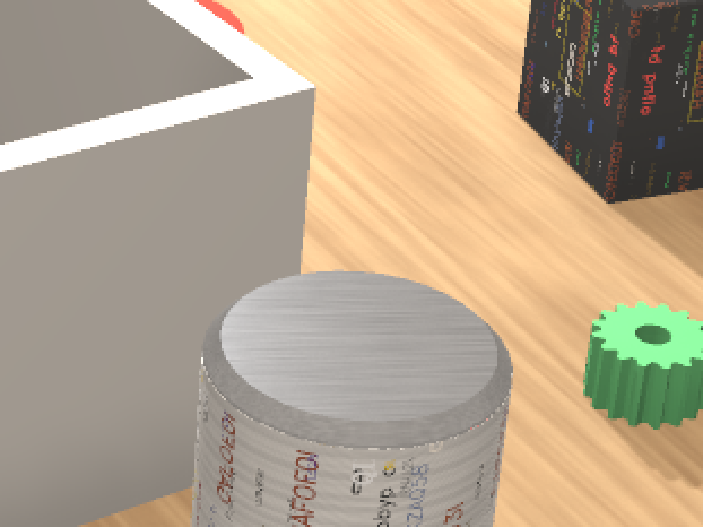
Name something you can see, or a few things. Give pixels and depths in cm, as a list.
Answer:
- can (342,525): 66.0 cm

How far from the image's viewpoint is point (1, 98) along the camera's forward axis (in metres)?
0.89

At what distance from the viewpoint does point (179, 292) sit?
2.533 feet

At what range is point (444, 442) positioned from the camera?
0.66m

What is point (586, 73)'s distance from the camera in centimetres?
97.0
